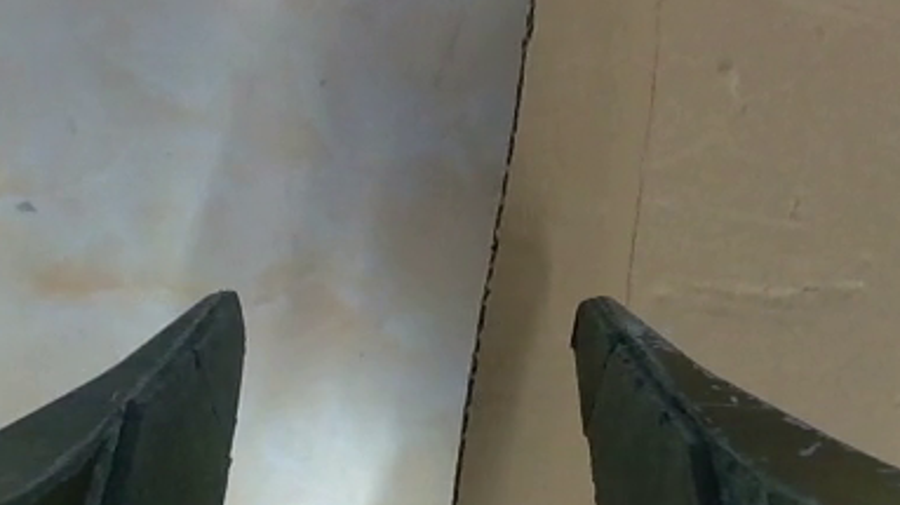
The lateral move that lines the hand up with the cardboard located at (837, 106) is 10.2 cm right.
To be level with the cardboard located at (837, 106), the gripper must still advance 8.2 cm.
